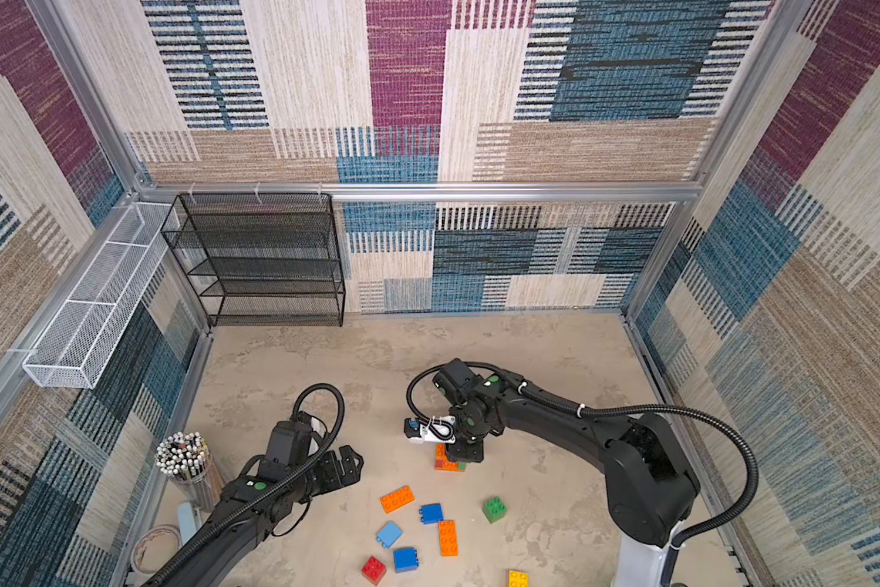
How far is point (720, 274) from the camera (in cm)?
92.7
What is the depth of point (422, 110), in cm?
84.9
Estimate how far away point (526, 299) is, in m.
1.25
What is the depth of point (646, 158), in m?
0.94
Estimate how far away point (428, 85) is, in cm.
81.2
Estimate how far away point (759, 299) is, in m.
0.82
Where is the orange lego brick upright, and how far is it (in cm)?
(448, 542), 85.0 cm
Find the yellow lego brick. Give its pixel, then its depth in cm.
(519, 584), 77.1 cm
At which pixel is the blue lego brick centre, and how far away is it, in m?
(432, 513), 0.886 m
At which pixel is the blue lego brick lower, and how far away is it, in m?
(406, 559), 0.818 m
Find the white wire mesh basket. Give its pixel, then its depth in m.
(82, 336), 0.731 m
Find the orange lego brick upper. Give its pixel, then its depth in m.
(403, 497), 0.900 m
